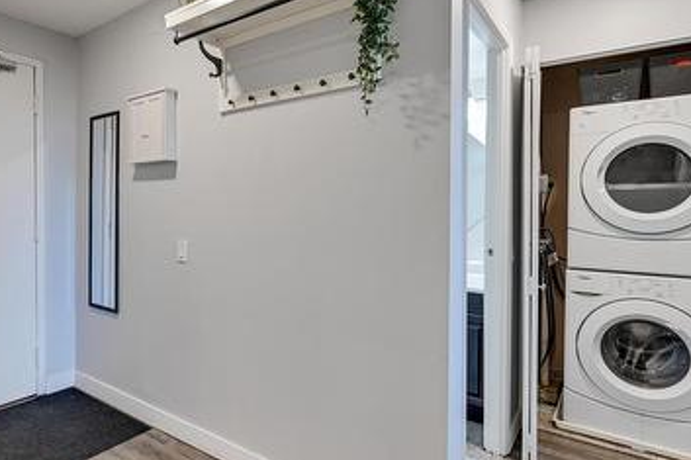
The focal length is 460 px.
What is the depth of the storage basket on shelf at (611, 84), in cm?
262.1
